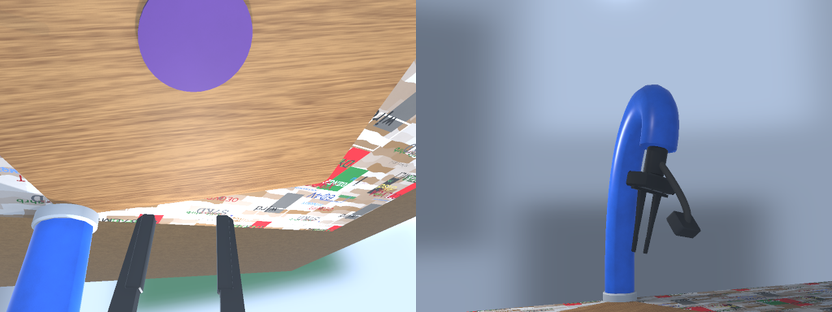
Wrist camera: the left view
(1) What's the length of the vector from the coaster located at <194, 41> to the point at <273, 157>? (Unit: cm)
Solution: I get 20.3 centimetres.
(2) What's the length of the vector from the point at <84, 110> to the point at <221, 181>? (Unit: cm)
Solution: I get 21.2 centimetres.
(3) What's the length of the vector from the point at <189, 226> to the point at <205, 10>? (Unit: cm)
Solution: I get 263.8 centimetres.
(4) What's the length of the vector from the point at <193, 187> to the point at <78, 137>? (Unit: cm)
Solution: I get 17.6 centimetres.
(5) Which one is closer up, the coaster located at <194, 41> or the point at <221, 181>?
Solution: The coaster located at <194, 41> is closest.
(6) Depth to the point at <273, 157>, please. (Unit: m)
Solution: I'd say 0.332 metres.
